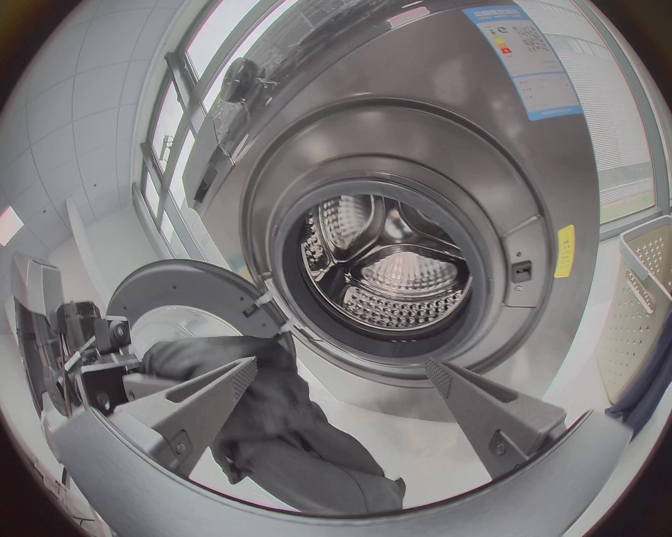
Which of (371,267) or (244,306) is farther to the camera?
(371,267)

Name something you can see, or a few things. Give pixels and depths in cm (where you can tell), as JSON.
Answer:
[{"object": "garment", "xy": [279, 419]}, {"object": "drum", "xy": [385, 272], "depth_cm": 55.9}]

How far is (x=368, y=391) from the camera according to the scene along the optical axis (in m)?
0.402

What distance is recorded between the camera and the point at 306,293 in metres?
0.367

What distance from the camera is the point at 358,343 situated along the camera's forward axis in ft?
1.154

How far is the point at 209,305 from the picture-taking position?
28.8cm

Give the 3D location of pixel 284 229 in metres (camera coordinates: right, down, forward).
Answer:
(-0.073, -0.054, 0.246)

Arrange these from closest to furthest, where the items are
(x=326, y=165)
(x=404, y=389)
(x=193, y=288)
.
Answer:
(x=326, y=165) < (x=193, y=288) < (x=404, y=389)

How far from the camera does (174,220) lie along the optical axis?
6.514 feet

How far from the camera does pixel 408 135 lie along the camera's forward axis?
0.128 metres

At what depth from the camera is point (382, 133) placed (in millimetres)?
137

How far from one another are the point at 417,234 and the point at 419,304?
0.676 feet

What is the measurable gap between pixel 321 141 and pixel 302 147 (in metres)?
0.026

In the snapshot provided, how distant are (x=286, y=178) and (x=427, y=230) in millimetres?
368

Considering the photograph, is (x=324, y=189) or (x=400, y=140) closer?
(x=400, y=140)

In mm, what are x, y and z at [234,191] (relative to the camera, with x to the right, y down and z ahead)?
(-158, -119, 246)

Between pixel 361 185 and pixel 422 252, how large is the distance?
0.368 m

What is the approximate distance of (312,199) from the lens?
201 millimetres
